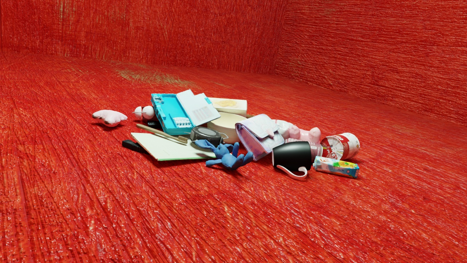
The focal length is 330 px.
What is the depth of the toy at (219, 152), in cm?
89.5
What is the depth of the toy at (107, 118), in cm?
108.0
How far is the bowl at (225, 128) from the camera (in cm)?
110.6
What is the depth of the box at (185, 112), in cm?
110.1
